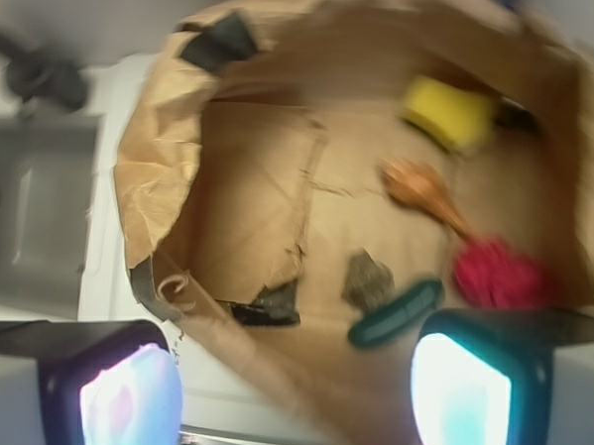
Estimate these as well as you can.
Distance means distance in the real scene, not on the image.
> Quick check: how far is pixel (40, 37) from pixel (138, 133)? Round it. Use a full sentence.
Pixel (40, 37) and pixel (138, 133) sit about 19 centimetres from each other.
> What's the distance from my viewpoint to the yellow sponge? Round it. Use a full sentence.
The yellow sponge sits 23 centimetres from the camera.
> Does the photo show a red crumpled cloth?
Yes
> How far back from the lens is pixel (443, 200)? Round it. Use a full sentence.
Pixel (443, 200) sits 23 centimetres from the camera.
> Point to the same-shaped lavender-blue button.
I don't see the same-shaped lavender-blue button anywhere in the frame.
